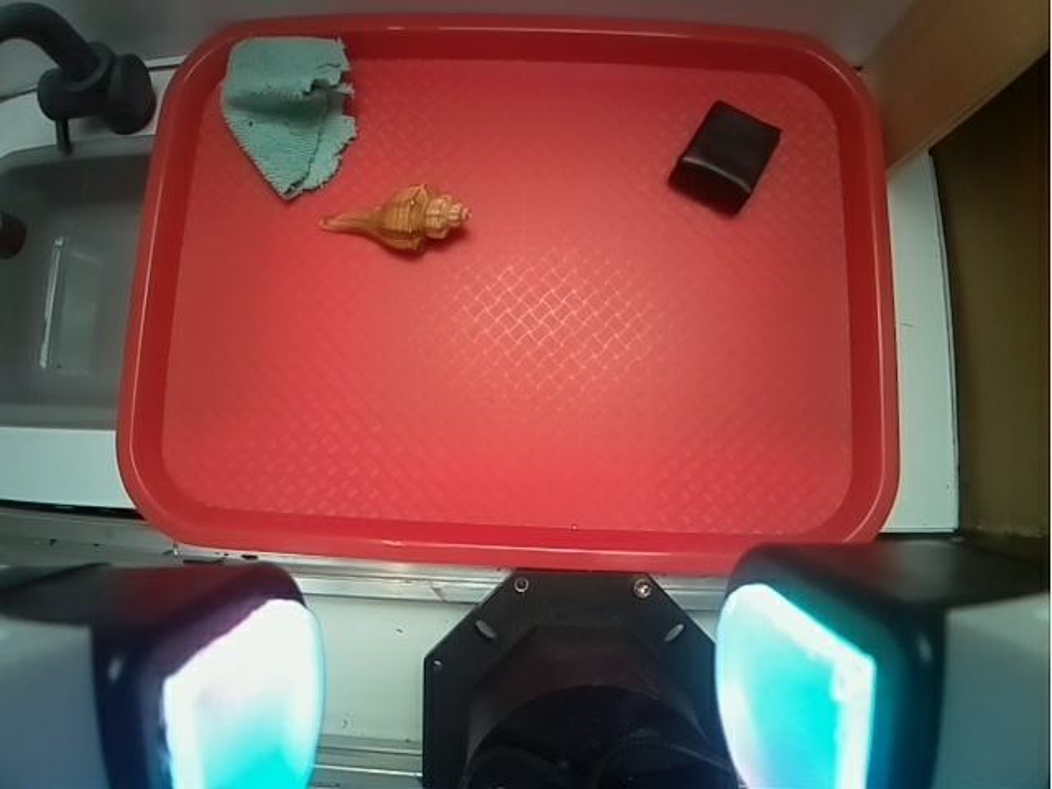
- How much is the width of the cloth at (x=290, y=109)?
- about 7.3 centimetres
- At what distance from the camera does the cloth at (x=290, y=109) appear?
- about 30.2 centimetres
